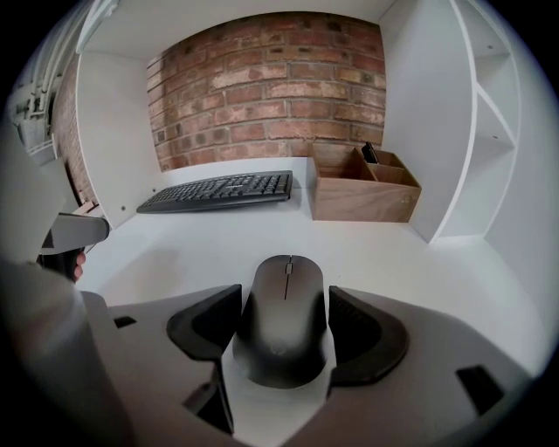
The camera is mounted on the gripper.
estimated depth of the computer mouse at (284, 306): 0.079 m.
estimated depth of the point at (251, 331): 0.069 m.
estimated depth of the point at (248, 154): 0.388 m.
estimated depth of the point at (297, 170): 0.328 m.
